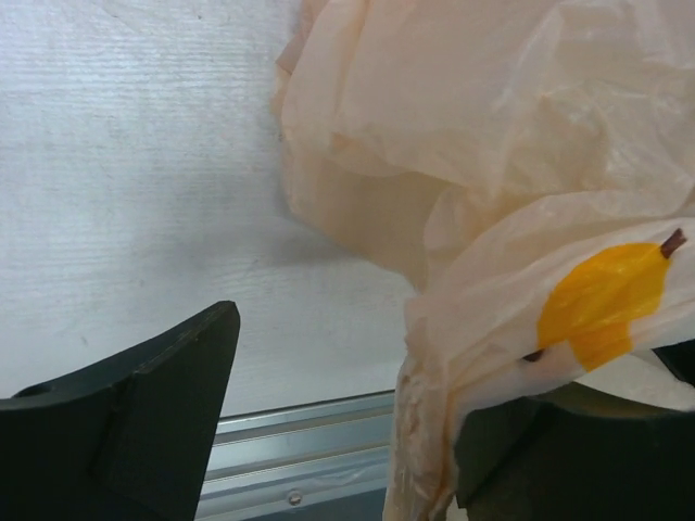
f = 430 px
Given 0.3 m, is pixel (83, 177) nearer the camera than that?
yes
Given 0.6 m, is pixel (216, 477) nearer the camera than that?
yes
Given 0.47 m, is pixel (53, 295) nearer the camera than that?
yes
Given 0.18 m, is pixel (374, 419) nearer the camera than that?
no
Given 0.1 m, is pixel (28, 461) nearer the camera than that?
yes
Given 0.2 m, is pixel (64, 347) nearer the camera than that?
no
